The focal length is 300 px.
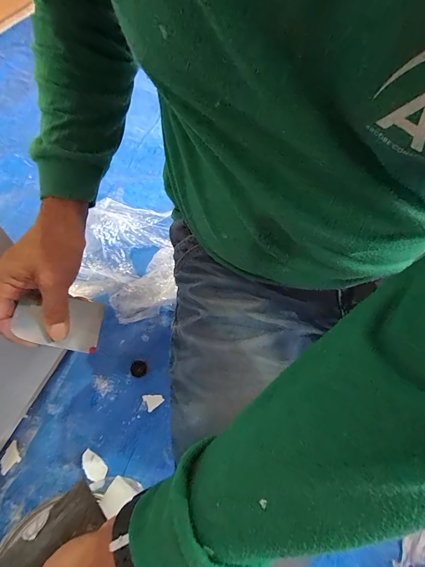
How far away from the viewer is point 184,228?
0.392 metres

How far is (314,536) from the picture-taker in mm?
154

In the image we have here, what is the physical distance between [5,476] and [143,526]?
0.463 m

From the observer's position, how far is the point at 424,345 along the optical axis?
0.480ft

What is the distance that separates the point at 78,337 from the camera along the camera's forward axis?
0.337 m

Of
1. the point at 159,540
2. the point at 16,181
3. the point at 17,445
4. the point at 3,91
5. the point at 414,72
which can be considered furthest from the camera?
the point at 3,91

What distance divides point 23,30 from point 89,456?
1.601 m

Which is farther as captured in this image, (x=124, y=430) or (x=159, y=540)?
(x=124, y=430)

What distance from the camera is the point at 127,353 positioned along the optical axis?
24.49 inches

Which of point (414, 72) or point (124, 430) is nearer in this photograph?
point (414, 72)

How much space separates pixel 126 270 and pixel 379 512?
26.15 inches

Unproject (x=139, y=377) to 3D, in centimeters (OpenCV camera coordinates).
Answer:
(-15.0, 19.2, 60.6)

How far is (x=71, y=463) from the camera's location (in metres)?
0.527

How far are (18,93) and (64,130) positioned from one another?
3.409 feet

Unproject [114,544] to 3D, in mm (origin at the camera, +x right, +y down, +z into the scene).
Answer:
(-69, 185, 211)

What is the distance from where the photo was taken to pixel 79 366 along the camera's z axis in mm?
611

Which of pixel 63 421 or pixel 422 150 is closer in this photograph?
pixel 422 150

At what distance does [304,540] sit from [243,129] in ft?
0.771

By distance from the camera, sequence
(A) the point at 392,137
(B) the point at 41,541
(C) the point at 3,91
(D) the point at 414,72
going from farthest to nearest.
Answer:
(C) the point at 3,91 > (B) the point at 41,541 > (A) the point at 392,137 > (D) the point at 414,72

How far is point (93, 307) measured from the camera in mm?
352

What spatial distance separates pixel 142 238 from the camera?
753 mm

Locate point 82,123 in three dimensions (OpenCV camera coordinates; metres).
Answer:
(-0.137, -0.168, 0.313)

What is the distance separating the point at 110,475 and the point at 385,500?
523mm
